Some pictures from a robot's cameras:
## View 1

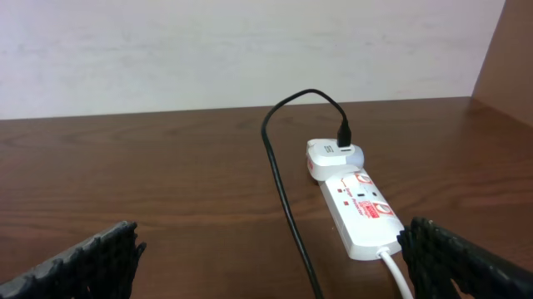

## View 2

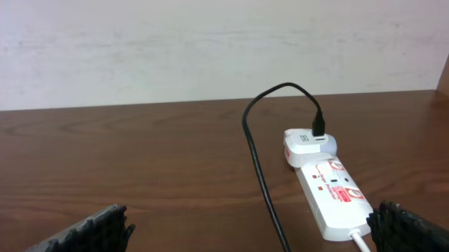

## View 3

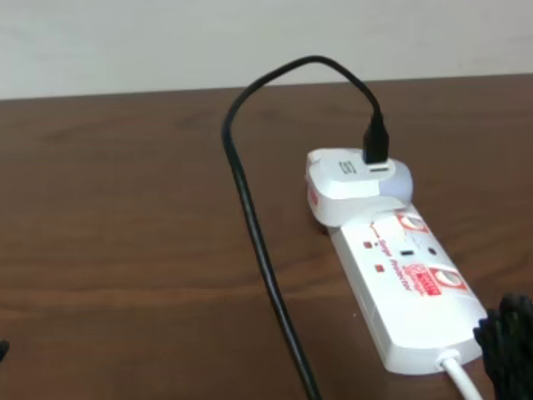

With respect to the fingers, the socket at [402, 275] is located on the right.
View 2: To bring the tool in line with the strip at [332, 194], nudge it right.
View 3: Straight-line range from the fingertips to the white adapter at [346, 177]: 0.263 m.
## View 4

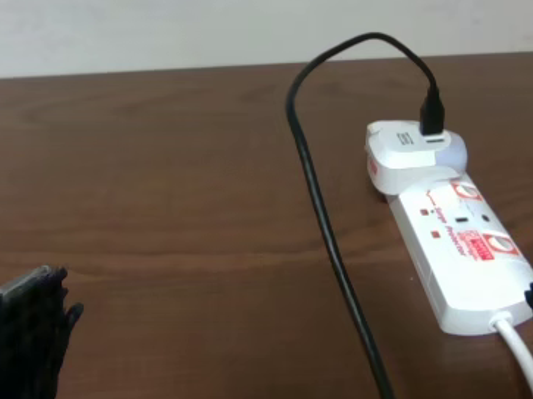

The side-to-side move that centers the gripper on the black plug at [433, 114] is 0.103 m right.
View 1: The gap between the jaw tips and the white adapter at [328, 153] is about 0.263 m.
